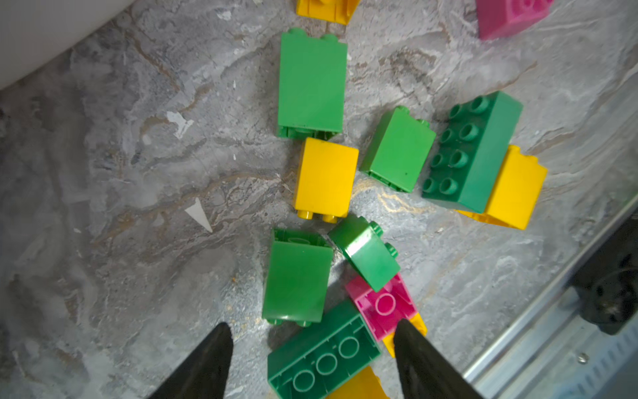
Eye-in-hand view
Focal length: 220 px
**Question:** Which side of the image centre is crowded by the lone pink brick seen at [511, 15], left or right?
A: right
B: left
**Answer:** A

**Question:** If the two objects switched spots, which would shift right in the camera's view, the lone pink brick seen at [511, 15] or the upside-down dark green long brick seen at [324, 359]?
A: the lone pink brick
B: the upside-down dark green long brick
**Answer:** B

